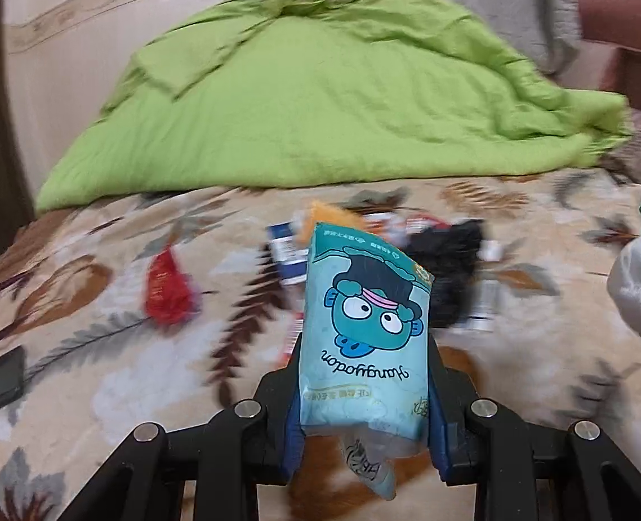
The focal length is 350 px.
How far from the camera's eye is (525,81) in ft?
1.957

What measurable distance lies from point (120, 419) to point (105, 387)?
4.0 centimetres

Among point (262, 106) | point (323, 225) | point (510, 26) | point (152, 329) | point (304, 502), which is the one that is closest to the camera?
point (323, 225)

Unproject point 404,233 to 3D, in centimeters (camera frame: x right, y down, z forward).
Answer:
(6.5, -2.1, 26.2)

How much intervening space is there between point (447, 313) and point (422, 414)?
0.153 m

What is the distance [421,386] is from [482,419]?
0.023m

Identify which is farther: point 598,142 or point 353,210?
point 598,142

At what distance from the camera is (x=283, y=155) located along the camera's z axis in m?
0.534

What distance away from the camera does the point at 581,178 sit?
0.525 meters

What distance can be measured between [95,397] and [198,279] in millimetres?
151

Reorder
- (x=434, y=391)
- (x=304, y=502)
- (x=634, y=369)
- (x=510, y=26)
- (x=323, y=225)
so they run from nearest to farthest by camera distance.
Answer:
(x=434, y=391) < (x=323, y=225) < (x=304, y=502) < (x=634, y=369) < (x=510, y=26)

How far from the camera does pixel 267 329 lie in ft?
0.911

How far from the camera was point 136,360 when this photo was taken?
0.250 meters

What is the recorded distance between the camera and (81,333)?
0.279 metres

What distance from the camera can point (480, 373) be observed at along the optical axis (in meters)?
0.214

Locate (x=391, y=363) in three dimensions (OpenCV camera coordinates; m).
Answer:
(0.019, 0.028, 0.091)

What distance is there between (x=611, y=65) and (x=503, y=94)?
1.548ft

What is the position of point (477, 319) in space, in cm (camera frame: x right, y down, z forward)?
(11.2, 4.3, 22.9)

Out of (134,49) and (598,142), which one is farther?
(134,49)

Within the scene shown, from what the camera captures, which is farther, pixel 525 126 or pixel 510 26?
pixel 510 26

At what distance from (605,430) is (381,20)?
2.828 feet

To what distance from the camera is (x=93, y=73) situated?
749mm

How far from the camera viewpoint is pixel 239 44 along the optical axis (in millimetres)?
573
